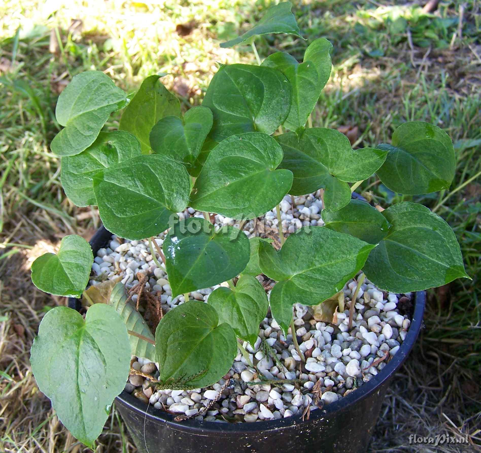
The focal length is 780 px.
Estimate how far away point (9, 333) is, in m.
0.721
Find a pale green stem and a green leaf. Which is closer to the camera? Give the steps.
Pale green stem: at (354, 300), depth ≈ 55.6 cm
Green leaf: at (81, 365), depth ≈ 46.7 cm
Comparison: 46.7 < 55.6
Closer to the camera: green leaf
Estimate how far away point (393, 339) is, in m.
0.562
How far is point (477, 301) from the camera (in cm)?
68.7
